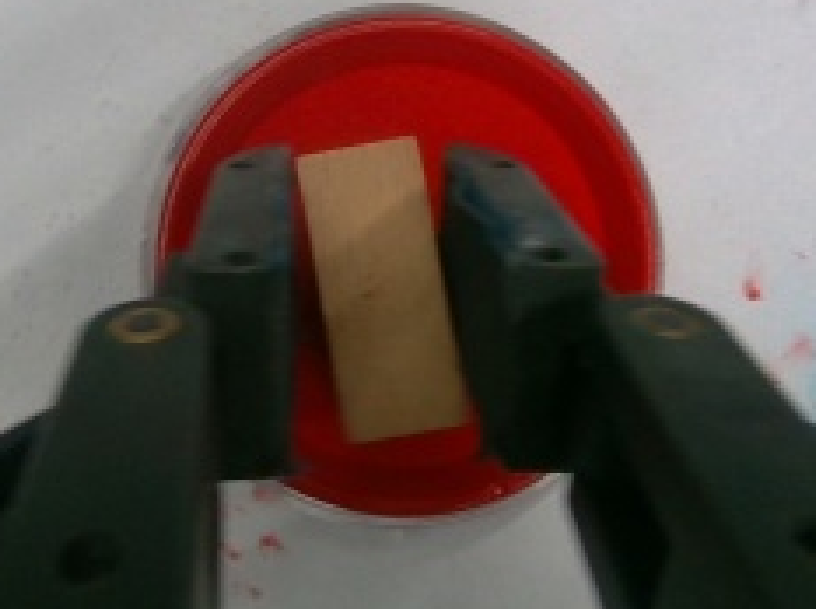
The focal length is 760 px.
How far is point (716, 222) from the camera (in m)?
0.13
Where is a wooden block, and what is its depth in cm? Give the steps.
Location: (379, 281)
Edges: (354, 147), (408, 432)
Size in the image = sqrt((408 - 354)^2 + (432 - 147)^2) = 290 px
Real size: about 3.9 cm
Depth = focal length * real size / size in the image = 760 * 3.9 / 290 = 10.2 cm
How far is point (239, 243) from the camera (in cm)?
8.4
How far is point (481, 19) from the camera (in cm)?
11.9
